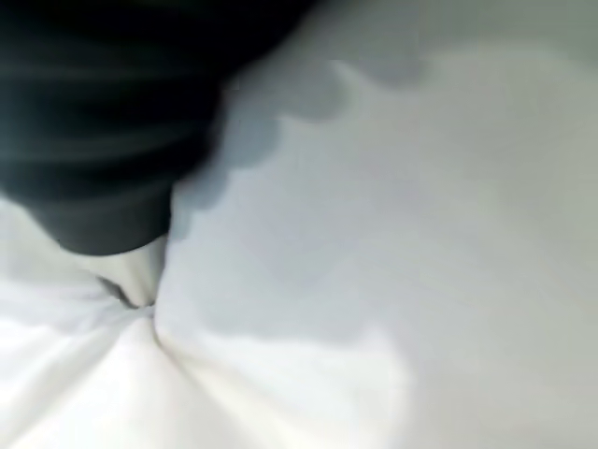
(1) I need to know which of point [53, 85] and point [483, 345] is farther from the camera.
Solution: point [483, 345]
